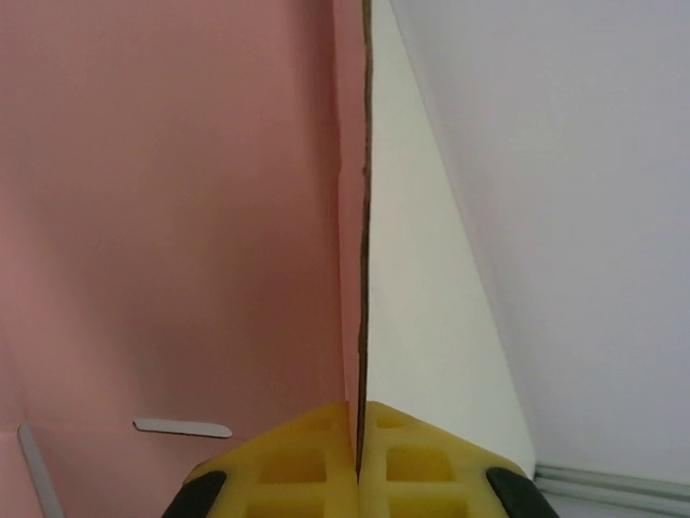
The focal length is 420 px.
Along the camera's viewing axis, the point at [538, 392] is 543 millimeters out.
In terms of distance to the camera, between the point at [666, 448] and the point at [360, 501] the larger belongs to the point at [666, 448].
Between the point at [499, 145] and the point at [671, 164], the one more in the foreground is the point at [671, 164].
